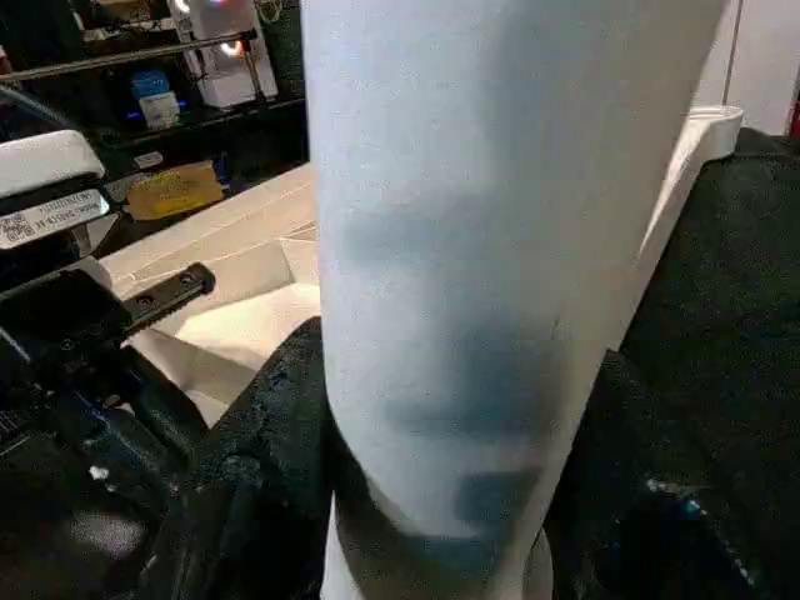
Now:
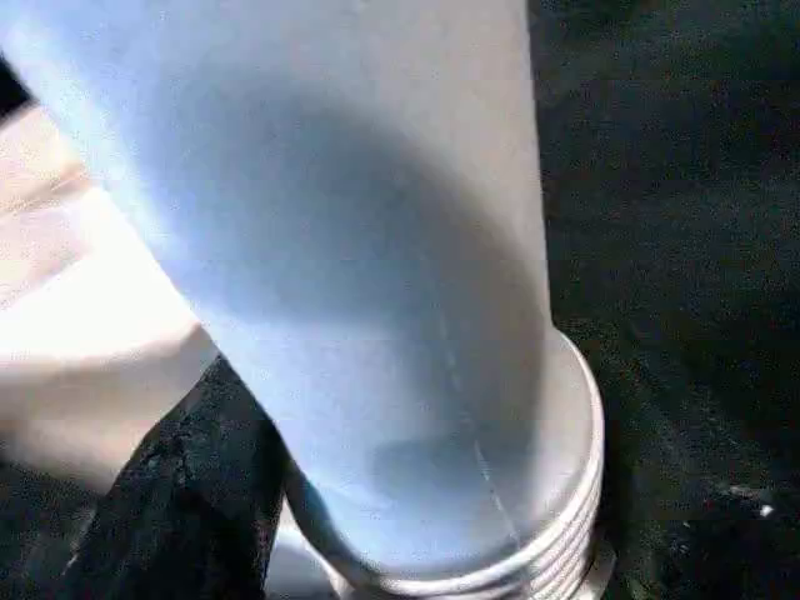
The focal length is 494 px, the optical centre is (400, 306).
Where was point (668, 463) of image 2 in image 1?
on the gripper
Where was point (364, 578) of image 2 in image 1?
out of view
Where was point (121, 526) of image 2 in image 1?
on the gripper
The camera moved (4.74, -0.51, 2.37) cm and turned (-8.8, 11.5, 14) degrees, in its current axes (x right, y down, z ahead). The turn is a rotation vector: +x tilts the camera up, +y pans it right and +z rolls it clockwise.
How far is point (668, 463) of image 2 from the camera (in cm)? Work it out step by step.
Match in image 1: it moves with the camera, so can't triangulate
Estimated depth ≈ 6.7 cm
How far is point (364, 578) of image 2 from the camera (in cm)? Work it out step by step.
Match in image 1: out of view, so can't triangulate
Estimated depth ≈ 8.1 cm
